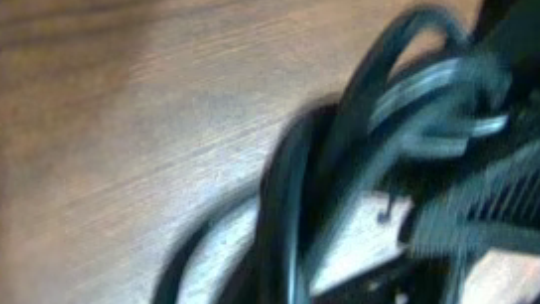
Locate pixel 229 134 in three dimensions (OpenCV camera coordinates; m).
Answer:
(-0.022, -0.009, 0.343)

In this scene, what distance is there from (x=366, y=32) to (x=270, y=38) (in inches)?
3.34

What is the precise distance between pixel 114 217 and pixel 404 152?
0.609ft

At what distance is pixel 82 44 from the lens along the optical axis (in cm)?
28.8

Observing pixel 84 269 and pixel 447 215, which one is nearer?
pixel 447 215

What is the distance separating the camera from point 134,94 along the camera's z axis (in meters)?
0.31

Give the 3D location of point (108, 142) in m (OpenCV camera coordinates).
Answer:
(-0.075, -0.005, 0.297)

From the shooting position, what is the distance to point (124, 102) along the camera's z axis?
0.992 ft

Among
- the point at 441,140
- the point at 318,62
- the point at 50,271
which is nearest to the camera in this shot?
the point at 441,140

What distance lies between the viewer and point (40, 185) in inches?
10.81

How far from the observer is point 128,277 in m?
0.30

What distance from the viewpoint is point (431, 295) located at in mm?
169

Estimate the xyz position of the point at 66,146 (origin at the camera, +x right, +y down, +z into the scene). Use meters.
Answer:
(-0.090, -0.003, 0.283)

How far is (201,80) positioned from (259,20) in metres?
0.05

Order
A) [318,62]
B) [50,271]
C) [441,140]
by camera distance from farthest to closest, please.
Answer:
1. [318,62]
2. [50,271]
3. [441,140]

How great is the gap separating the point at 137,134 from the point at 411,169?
0.18 m

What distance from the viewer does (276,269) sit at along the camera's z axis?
0.13 meters

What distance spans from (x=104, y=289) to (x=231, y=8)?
0.520ft

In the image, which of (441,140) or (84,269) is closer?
(441,140)

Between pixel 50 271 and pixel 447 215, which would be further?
pixel 50 271

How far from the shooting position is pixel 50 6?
0.28 meters

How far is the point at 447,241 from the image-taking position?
6.43 inches

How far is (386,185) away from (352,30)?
272mm
